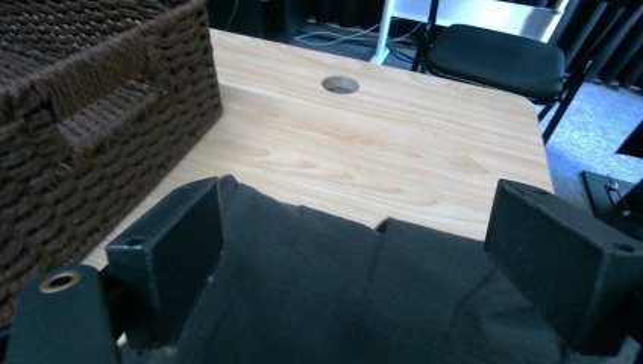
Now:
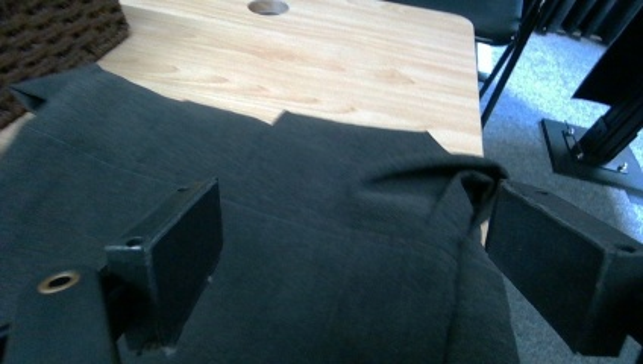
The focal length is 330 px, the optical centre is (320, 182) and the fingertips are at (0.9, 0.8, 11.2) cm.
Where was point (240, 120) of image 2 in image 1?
[352, 228]
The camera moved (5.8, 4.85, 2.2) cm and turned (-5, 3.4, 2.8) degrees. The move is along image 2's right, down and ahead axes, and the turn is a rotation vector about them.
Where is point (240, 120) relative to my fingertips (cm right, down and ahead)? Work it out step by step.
Match in image 1: (352, 228)
Lens distortion: small
With the camera's turn undone = (352, 228) rotated by (5, -3.4, -2.8) degrees = (334, 198)
Parallax in x = 334 − 240 = 94 px
Pixels from centre = 334 − 320 = 14 px
Depth = (focal length × move right − pixels from centre × move ahead) ÷ parallax = (330 × 5.8 − 14 × 2.2) ÷ 94 = (1914 − 30.8) ÷ 94 = 1883.2 ÷ 94 = 20.0 cm
Right of the camera = (x − centre x) × depth ÷ focal length = (240 − 320) × 20.0 ÷ 330 = -4.8 cm
Down from the camera = (y − centre y) × depth ÷ focal length = (120 − 182) × 20.0 ÷ 330 = -3.8 cm
From the fingertips = (right, down, depth) − fingertips = (-4.8, -3.8, 20.0) − (0.9, 0.8, 11.2) = (-5.7, -4.6, 8.8) cm
Would closing now pinch that exact spot? no
